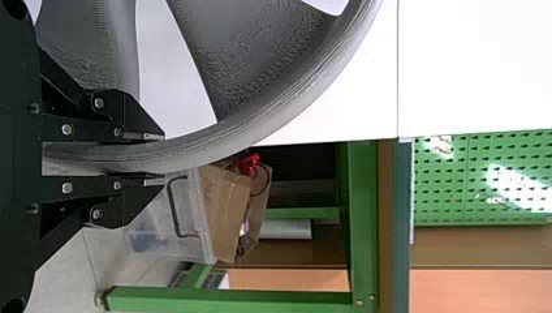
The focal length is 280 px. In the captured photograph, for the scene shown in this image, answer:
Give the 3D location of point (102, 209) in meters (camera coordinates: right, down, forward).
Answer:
(-0.070, 0.020, 0.112)

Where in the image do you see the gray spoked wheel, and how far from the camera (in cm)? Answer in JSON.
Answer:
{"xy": [248, 52], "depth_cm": 14.7}

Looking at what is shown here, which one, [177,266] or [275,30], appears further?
[177,266]

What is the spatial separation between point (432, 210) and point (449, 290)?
348 millimetres

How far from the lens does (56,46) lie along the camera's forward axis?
0.15 meters

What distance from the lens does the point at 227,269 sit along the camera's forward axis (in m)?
1.25

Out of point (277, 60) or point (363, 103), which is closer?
point (277, 60)

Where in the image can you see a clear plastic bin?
[197, 221]

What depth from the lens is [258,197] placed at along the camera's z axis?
3.331 feet

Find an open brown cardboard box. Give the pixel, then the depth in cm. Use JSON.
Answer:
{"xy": [221, 211], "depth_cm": 88.4}

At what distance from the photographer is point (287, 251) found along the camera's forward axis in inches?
51.58

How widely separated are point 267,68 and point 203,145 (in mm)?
55

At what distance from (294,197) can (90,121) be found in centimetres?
131.0

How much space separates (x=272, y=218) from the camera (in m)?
1.33

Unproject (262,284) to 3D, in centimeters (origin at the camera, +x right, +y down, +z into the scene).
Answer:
(-6.7, 55.6, 124.0)

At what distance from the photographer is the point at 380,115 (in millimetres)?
440

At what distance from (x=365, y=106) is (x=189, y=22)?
1.143 feet

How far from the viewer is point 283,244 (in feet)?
4.43

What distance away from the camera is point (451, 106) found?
0.42 metres

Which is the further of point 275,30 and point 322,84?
point 275,30
